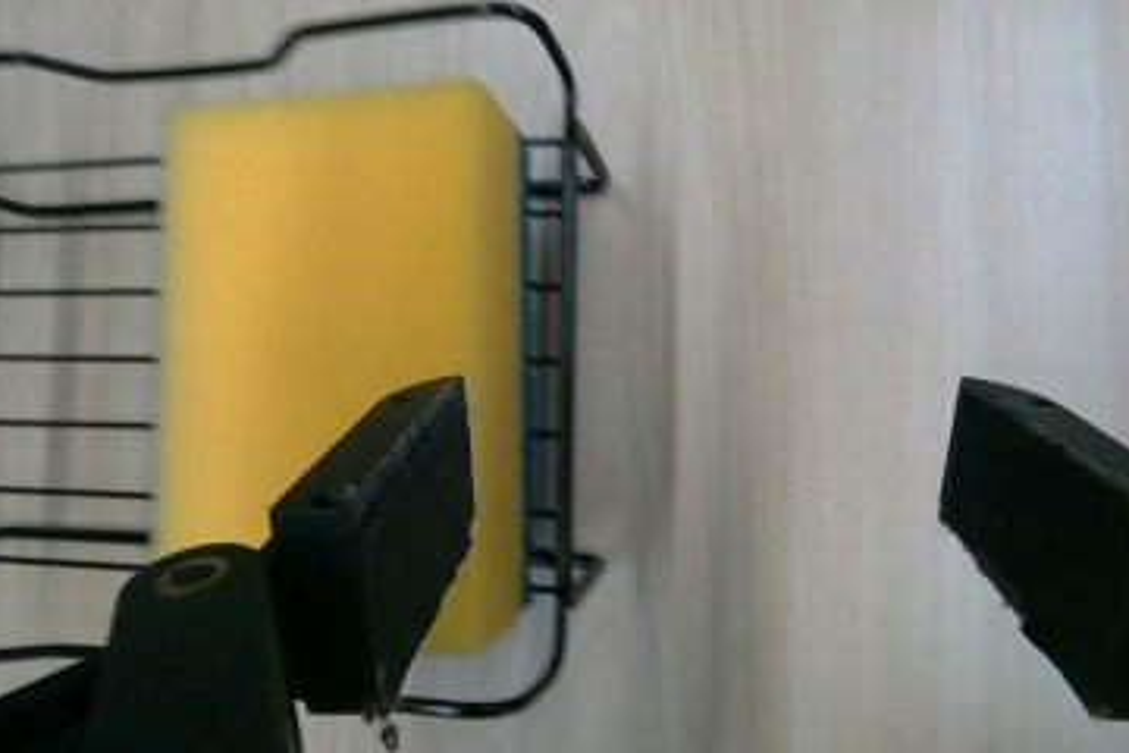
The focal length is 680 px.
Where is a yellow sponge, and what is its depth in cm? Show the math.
Location: (343, 196)
Edges: (164, 367), (519, 367)
Span in the image = 519 - 164 = 355 px
Actual span ≈ 7.4 cm
Distance = focal length × actual span / span in the image = 680 × 7.4 / 355 = 14.2 cm
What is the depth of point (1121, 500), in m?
0.067
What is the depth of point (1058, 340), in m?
0.176
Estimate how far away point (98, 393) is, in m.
0.216
